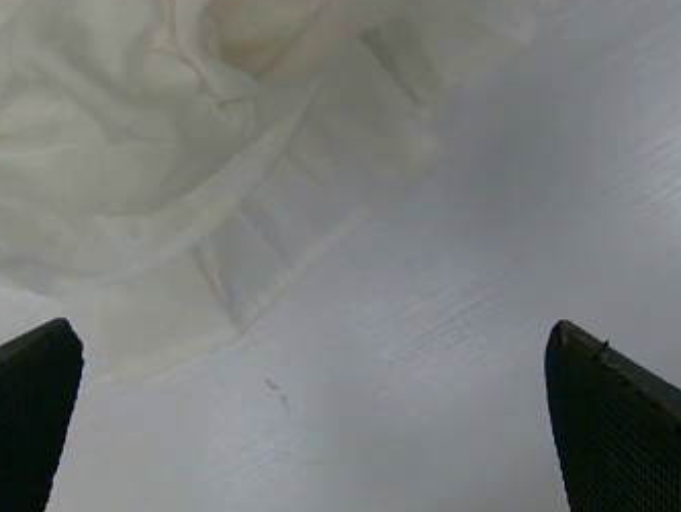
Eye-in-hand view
How far away does the white crinkled clothing sit from the point where this was shot? 274 mm
The white crinkled clothing sideways from the fingers: how far? 72 mm to the left
